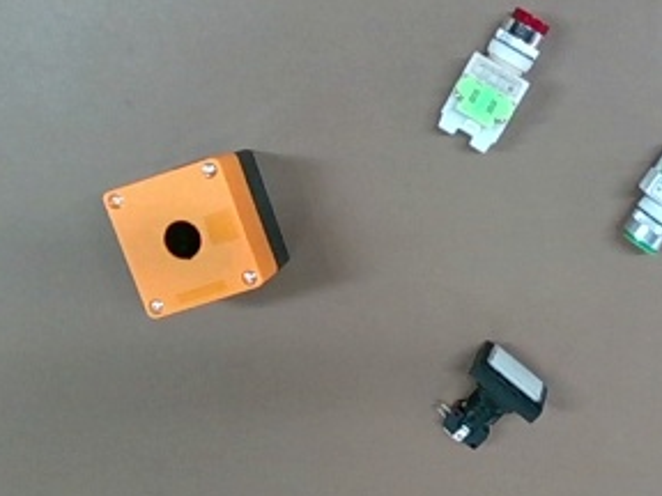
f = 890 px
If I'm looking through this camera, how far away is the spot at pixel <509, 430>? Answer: Around 56.6 centimeters.
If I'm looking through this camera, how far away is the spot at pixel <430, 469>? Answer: Around 58.2 centimeters.
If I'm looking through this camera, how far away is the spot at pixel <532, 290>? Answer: Around 54.5 centimeters.
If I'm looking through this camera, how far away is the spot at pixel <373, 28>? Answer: Around 53.3 centimeters.
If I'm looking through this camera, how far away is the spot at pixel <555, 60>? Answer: Around 51.5 centimeters.
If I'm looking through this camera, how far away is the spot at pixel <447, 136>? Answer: Around 53.6 centimeters.
